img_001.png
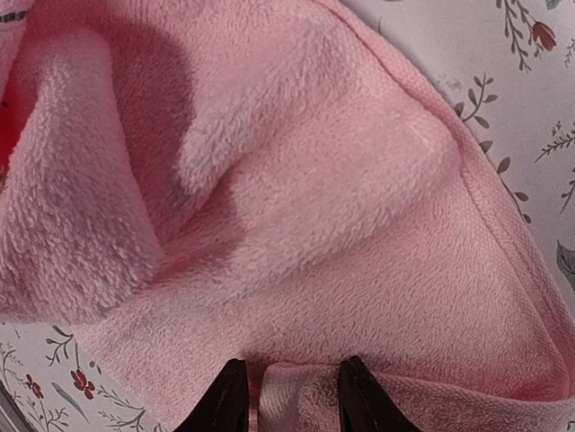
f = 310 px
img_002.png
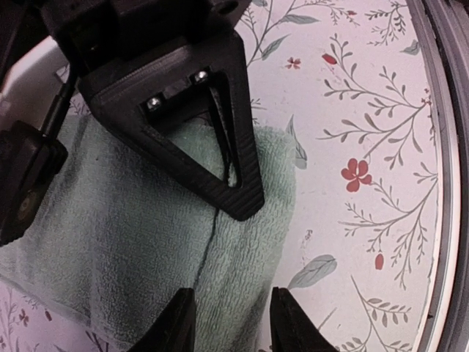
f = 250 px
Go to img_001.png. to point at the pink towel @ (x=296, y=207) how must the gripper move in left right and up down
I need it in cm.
0.1 cm to the right, then 5.5 cm up
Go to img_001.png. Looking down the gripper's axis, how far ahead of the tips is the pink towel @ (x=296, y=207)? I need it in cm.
1.1 cm
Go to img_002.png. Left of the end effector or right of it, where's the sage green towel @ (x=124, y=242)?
left
